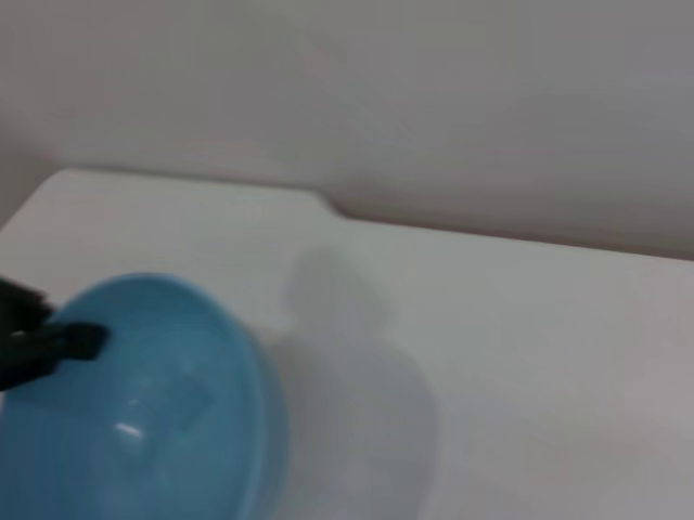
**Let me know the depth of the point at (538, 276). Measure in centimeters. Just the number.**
39.8

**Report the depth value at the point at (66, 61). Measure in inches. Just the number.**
21.5

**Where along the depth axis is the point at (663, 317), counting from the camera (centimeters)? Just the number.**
35.2

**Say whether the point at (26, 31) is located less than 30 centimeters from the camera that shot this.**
No.

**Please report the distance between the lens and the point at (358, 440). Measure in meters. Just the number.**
0.379

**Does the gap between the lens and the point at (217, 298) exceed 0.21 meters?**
Yes.

